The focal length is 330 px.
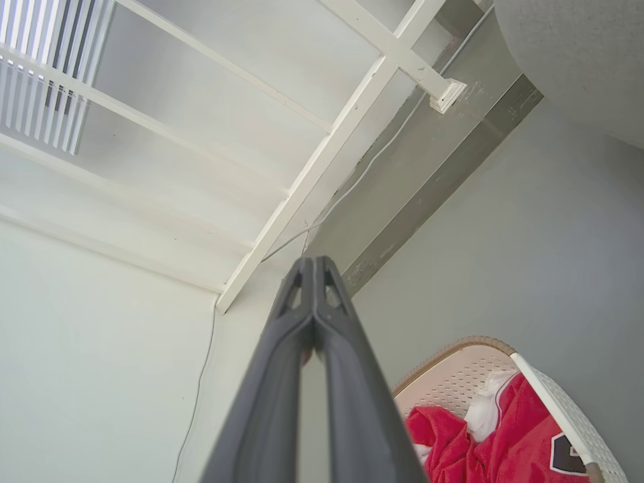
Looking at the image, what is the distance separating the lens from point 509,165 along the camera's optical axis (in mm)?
632

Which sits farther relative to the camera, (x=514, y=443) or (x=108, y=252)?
(x=108, y=252)

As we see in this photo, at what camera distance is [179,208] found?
1.036 m

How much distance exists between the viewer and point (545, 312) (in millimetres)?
479

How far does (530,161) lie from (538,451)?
0.465 m

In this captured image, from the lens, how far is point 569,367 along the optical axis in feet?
1.403

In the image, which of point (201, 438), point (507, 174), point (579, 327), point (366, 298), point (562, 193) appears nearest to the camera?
point (579, 327)

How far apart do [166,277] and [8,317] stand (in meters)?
0.393

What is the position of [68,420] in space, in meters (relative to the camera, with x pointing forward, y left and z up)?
(0.818, 0.681, -0.485)

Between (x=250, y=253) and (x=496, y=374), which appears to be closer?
(x=496, y=374)

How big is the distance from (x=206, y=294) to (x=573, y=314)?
0.916 m

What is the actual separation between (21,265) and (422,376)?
989 millimetres

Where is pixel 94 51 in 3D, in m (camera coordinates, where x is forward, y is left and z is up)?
(0.682, 0.507, 0.425)

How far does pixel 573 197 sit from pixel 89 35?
98.0 cm

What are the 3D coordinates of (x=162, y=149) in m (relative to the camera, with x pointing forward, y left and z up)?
(0.944, 0.476, 0.274)

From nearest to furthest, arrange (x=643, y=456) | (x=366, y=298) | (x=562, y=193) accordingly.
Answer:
(x=643, y=456) < (x=562, y=193) < (x=366, y=298)

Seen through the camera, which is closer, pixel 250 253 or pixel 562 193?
pixel 562 193

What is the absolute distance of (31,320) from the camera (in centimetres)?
78.7

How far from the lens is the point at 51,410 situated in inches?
31.41

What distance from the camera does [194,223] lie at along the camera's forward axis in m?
1.004

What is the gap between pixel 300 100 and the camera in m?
0.941

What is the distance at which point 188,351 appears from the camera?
0.989 meters

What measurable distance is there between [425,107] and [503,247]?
42.2cm
